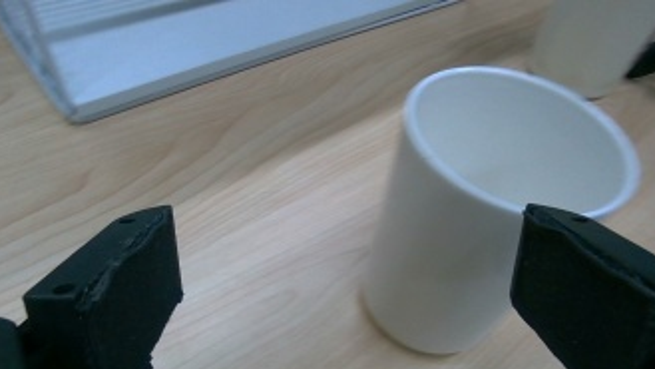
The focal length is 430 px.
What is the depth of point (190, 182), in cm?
25.1
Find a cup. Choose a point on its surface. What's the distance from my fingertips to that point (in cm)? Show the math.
Where the fingertips would meet: at (357, 247), depth: about 11.2 cm
Cup: at (510, 144), depth: about 17.6 cm
Forward = object depth - fingertip depth = 17.6 - 11.2 = 6.4 cm
Right of the fingertips: about 6.8 cm
Down from the fingertips: about -4.1 cm
Distance = sqrt(forward^2 + right^2 + down^2) = sqrt(6.4^2 + 6.8^2 + (-4.1)^2) = 10.2 cm
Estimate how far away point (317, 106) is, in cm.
31.0
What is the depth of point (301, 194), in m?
0.255
